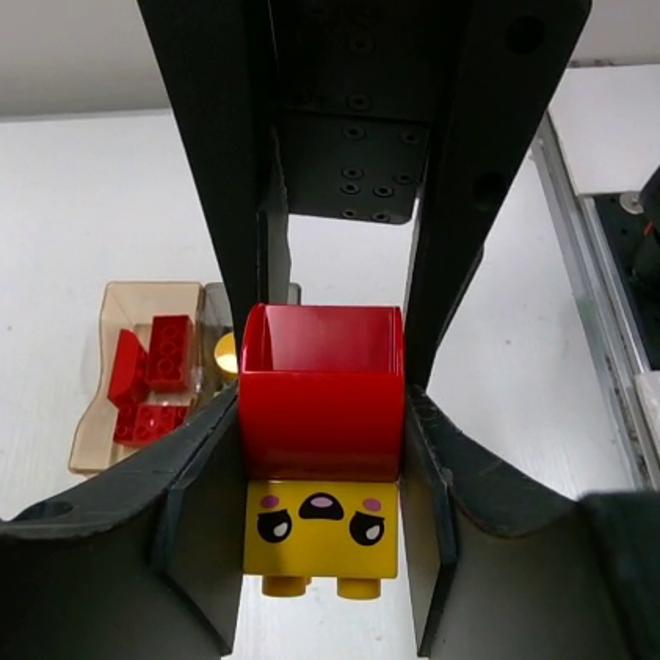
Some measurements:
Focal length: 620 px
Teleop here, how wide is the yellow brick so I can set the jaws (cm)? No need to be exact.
2cm
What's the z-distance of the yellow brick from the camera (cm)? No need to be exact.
12cm
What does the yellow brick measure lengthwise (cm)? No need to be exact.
3cm
